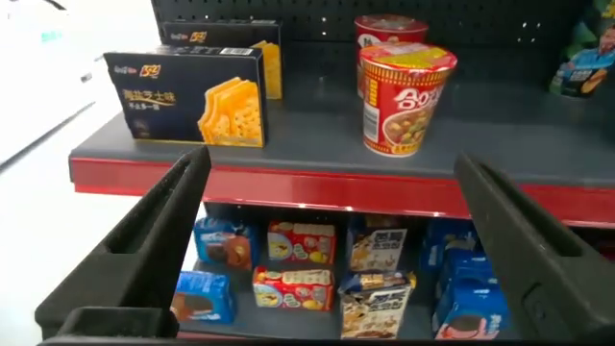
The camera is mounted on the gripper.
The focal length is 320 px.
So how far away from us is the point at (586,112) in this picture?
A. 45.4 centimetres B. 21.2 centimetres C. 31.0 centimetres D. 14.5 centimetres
A

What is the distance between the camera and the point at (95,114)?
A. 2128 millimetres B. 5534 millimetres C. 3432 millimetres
A

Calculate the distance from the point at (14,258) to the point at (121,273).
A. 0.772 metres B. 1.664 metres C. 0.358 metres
B

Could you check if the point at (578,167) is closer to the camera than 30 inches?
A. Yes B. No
A

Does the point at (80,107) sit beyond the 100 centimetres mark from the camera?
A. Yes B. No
A

